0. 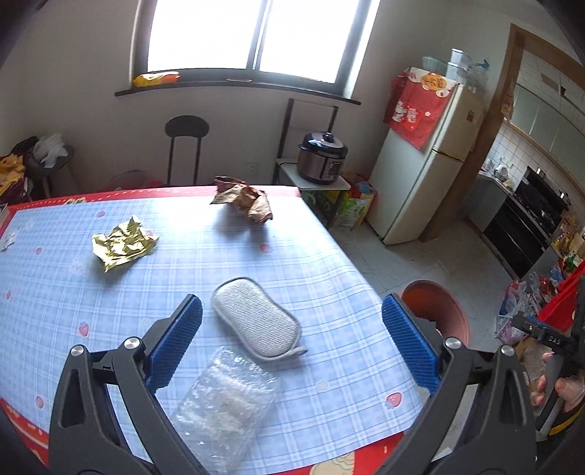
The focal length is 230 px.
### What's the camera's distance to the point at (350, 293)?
39.8 centimeters.

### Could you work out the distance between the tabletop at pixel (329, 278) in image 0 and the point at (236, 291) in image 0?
18.1 centimeters.

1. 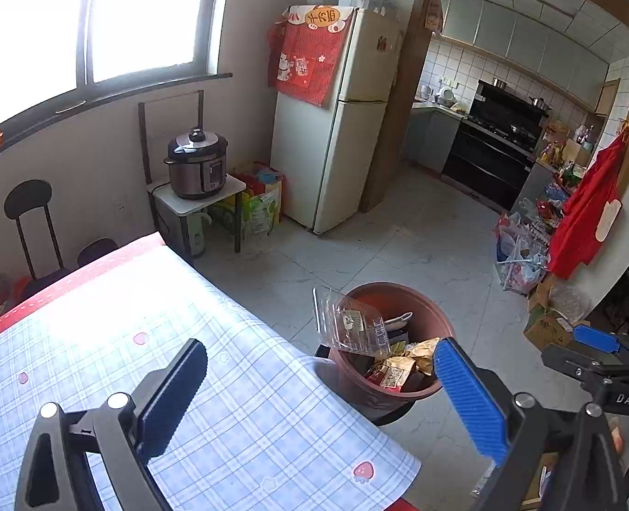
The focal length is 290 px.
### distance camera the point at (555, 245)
139.2 centimeters.

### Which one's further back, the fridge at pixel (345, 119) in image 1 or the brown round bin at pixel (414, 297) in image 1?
The fridge.

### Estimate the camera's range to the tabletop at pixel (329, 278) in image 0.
43.1 centimeters.

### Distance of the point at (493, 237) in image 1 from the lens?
227.3 centimeters.

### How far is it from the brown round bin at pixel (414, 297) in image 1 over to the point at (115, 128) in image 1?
136.6 centimeters.

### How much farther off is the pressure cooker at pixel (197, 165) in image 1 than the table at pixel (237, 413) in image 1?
75.1 centimeters.

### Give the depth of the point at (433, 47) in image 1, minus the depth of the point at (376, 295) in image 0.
224.9 centimeters.

